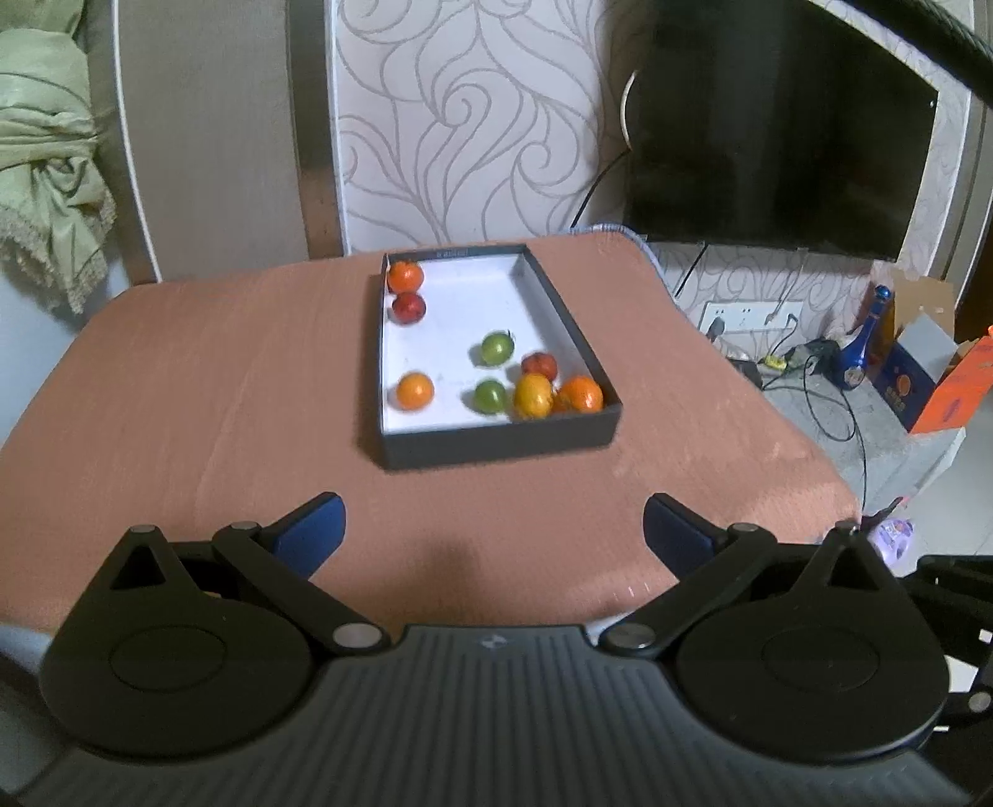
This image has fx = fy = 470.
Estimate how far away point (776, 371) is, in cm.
106.7
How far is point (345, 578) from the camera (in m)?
0.248
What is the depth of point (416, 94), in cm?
58.7
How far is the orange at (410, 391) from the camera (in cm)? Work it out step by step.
Real span ≈ 3.0 cm
Endpoints: (396, 391), (434, 391)
Apparent span = 434 − 396 = 38 px
Distance from the camera = focal length × real span ÷ apparent span = 470 × 3.0 ÷ 38 = 37.1 cm
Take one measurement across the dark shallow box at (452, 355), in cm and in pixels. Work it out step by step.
Real span ≈ 18.7 cm
Endpoints: (379, 363), (587, 342)
Apparent span = √((587 − 379)² + (363 − 342)²) = 209 px
